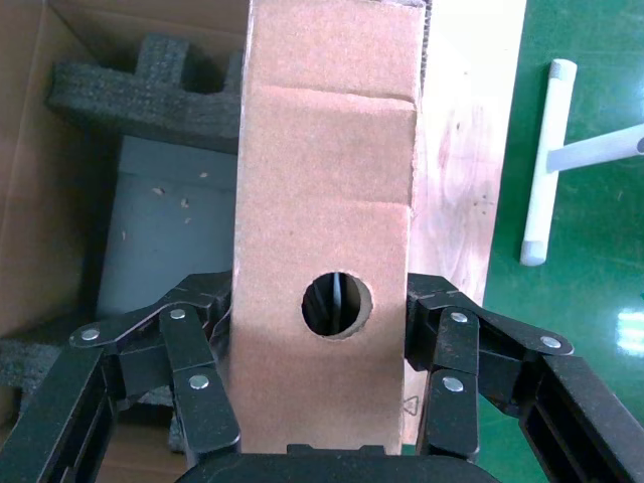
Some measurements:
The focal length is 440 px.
**Question:** Checking: how far is pixel x=610, y=225 from my camera right now?
**Answer:** 55.4 cm.

**Question:** Between pixel x=610, y=225 and the box at x=327, y=231, what's the distance?
**Answer:** 55.2 cm.

**Question:** what's the gap in depth from pixel x=279, y=430 to pixel x=34, y=192
**Answer:** 25.8 cm.

